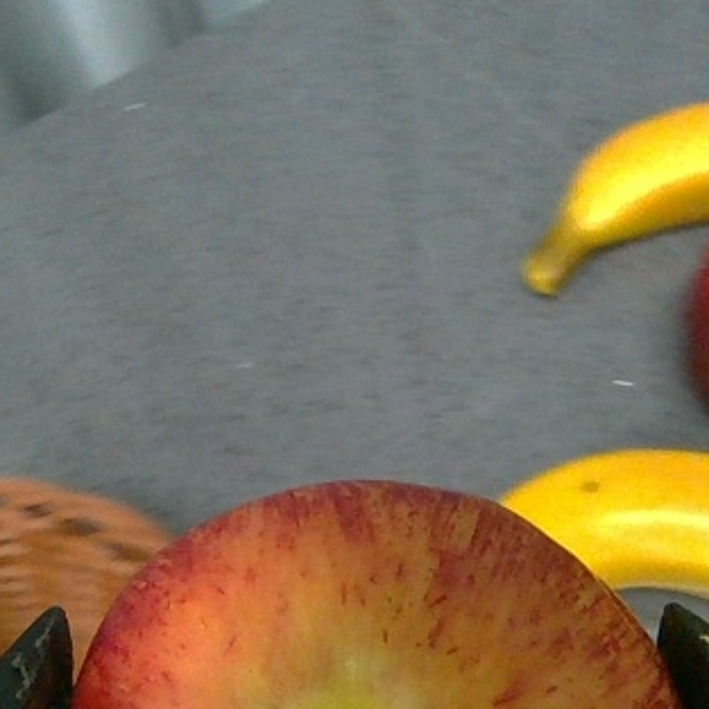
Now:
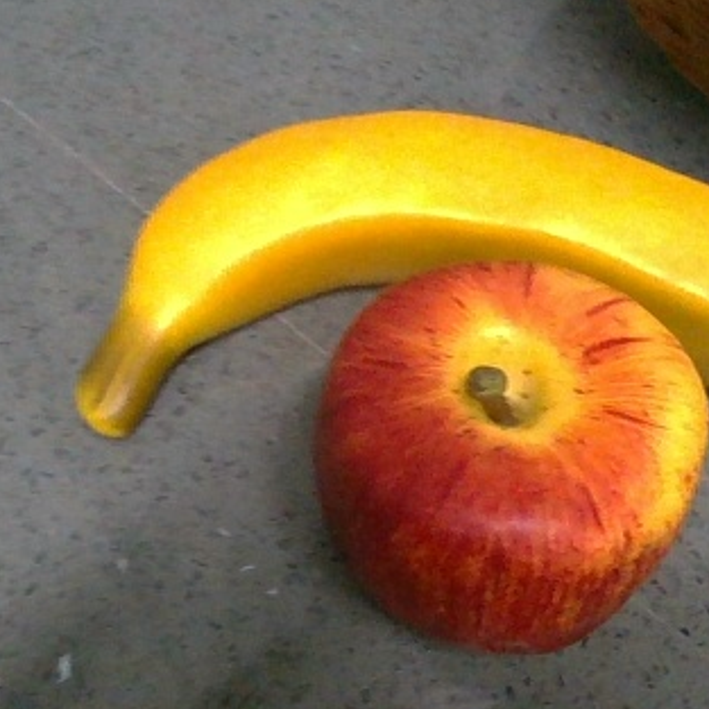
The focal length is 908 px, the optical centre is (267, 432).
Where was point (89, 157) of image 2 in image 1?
[540, 123]
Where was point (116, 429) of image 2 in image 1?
[548, 287]
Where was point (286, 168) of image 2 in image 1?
[694, 132]
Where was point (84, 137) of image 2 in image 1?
[537, 109]
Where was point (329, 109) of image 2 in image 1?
out of view
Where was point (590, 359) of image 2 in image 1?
out of view
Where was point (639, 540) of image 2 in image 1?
out of view
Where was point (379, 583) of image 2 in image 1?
out of view
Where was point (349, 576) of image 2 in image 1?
[694, 398]
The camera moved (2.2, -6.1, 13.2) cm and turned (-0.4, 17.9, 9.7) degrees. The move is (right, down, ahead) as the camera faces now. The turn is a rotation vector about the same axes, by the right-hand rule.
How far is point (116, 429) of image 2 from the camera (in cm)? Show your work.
Same point in image 1: (548, 287)
Lens distortion: small
With the camera's turn undone = (548, 287) rotated by (0.4, -17.9, -9.7) degrees = (230, 267)
Disparity in y = 267 - 429 = -162 px
Pixels from centre = 267 - 432 = -165 px
Depth = (focal length * move down - pixels from centre * move ahead) / disparity = (908 * (-6.1) - (-165) * 13.2) / (-162) = (-5538.8 - (-2178)) / (-162) = -3360.8 / (-162) = 20.7 cm
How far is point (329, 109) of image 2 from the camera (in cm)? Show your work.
Same point in image 1: out of view, so can't triangulate
Depth: about 27.0 cm
